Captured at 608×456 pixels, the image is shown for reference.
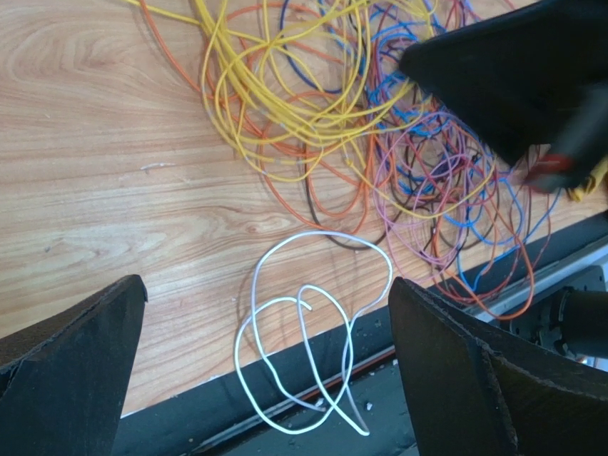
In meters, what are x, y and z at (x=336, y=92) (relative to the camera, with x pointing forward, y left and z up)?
(0.315, -0.021, 0.091)

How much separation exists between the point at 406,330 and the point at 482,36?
13.4 centimetres

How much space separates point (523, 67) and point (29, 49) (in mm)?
213

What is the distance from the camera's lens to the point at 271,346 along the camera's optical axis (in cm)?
27.1

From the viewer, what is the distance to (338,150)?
0.315 meters

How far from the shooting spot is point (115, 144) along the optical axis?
0.223m

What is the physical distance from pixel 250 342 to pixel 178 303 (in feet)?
0.166

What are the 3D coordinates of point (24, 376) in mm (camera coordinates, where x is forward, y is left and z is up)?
(73, 47, -25)

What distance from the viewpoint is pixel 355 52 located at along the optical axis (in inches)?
12.93

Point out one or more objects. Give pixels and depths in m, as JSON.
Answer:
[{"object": "wooden table", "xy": [52, 132], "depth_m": 0.205}]

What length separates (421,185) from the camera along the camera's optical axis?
357 mm

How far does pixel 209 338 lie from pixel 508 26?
0.657 ft

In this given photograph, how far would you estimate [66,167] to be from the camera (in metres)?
0.208

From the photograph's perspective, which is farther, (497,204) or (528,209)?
(528,209)

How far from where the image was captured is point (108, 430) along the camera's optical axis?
4.43 inches

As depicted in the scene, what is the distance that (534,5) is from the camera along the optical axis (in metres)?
0.179

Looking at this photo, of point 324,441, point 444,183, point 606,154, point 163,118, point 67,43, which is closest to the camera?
point 606,154

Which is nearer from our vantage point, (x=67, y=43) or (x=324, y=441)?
(x=67, y=43)
